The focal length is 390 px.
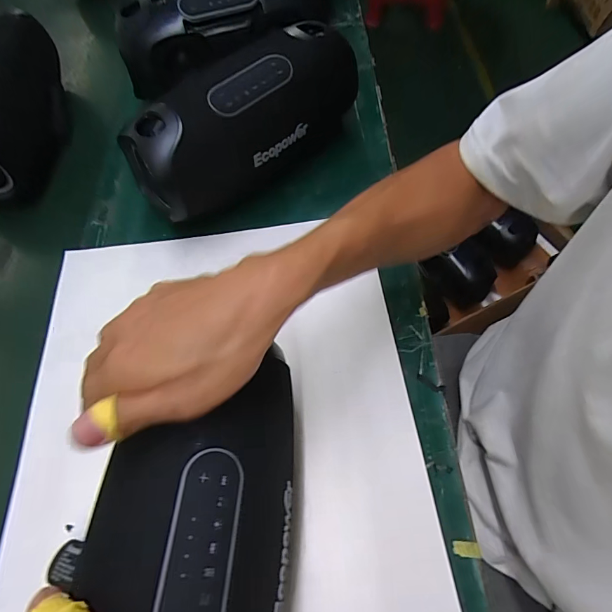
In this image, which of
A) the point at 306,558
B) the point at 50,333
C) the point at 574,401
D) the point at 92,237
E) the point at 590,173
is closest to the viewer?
the point at 590,173

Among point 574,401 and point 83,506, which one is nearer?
point 574,401

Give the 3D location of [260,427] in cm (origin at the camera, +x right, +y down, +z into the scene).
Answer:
(-4.0, 10.8, 35.0)

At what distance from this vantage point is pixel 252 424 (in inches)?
13.74

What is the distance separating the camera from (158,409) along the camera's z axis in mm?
219

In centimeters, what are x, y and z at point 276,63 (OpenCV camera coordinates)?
(-3.2, -26.6, 43.1)

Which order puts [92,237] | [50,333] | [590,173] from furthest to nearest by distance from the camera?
1. [92,237]
2. [50,333]
3. [590,173]

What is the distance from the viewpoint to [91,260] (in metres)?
0.476

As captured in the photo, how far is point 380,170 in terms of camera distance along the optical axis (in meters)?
0.535

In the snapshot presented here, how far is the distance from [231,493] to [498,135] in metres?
0.313

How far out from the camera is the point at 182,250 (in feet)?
1.602

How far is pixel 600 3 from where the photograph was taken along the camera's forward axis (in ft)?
4.943

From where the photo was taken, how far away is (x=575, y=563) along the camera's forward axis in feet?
0.908

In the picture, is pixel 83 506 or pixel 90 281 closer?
pixel 83 506

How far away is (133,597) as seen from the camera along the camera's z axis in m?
0.276

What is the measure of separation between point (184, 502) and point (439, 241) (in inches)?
10.70

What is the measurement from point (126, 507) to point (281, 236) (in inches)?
12.83

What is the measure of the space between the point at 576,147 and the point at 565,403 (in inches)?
7.10

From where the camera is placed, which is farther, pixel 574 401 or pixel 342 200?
pixel 342 200

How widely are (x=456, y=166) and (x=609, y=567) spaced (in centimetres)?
29.4

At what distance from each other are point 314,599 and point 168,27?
655mm

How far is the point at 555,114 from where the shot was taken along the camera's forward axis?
255 millimetres

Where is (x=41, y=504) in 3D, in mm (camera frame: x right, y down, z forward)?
(-240, 180, 357)
